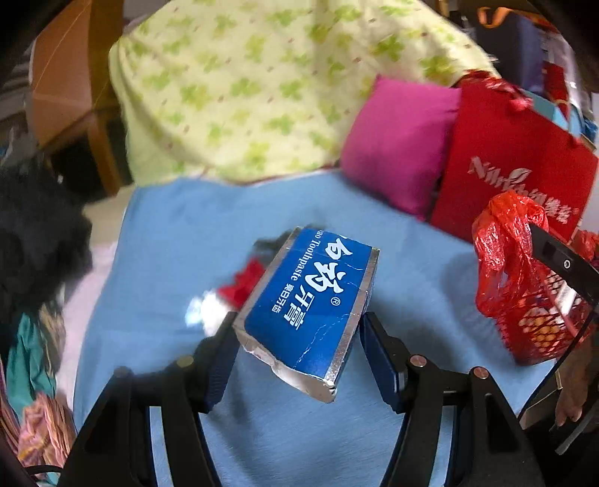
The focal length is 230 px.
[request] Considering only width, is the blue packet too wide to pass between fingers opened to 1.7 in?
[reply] yes
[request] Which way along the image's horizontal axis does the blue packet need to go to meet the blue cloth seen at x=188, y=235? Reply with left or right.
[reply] left
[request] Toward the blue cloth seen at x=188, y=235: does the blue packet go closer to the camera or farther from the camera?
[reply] farther
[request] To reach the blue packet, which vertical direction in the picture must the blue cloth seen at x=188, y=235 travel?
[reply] down
